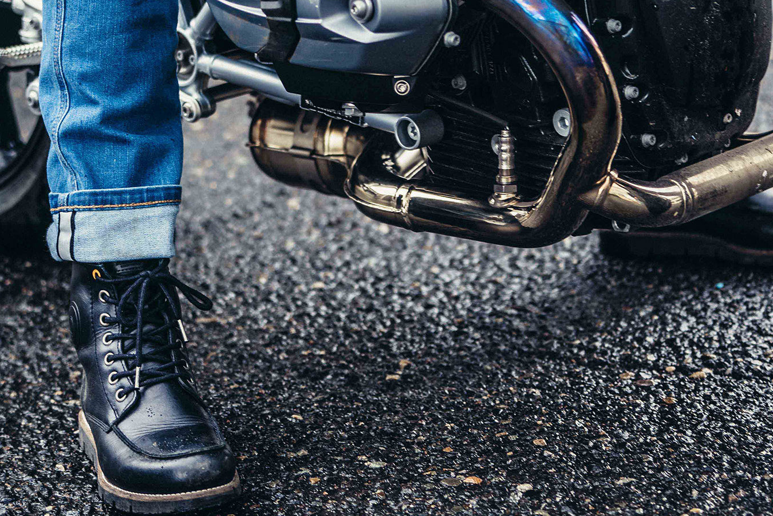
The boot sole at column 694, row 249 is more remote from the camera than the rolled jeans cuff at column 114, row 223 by 0.41 m.
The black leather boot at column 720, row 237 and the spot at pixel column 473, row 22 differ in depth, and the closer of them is the spot at pixel column 473, row 22.
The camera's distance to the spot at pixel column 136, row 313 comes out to 1.76 m.
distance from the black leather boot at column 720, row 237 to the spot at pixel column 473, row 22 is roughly 0.68 m
